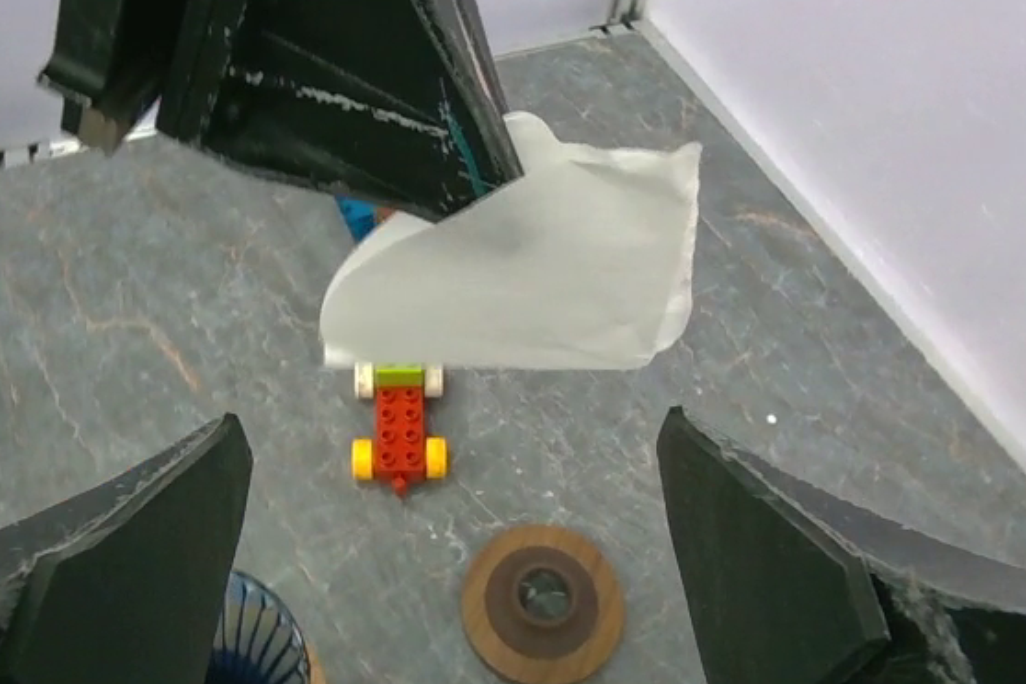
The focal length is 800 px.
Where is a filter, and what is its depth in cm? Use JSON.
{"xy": [550, 267], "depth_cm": 19.3}
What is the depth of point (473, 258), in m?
0.194
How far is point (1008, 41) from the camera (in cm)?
52.6
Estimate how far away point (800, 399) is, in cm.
59.3
